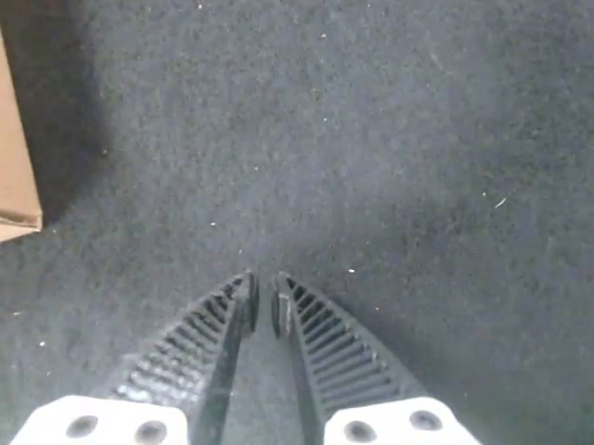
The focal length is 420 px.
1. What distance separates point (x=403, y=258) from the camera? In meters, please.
approximately 0.134 meters
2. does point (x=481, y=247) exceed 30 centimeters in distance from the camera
nope
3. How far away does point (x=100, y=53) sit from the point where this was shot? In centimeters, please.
approximately 14.5 centimeters
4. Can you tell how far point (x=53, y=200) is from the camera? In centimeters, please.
approximately 14.4 centimeters
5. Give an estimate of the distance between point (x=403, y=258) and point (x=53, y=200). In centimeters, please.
approximately 11.8 centimeters
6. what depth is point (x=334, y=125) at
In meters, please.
approximately 0.137 meters
